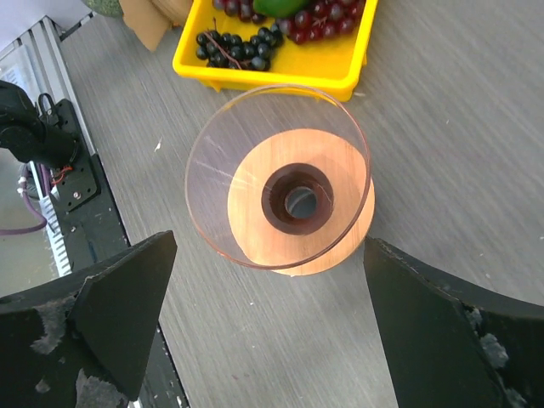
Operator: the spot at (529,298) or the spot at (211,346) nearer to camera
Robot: The spot at (529,298)
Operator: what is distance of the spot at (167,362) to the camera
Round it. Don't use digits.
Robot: Seventeen inches
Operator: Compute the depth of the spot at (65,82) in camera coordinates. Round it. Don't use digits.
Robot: Twenty-three inches
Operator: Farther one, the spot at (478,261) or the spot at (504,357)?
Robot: The spot at (478,261)
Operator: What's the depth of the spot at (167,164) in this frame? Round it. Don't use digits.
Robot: Nineteen inches
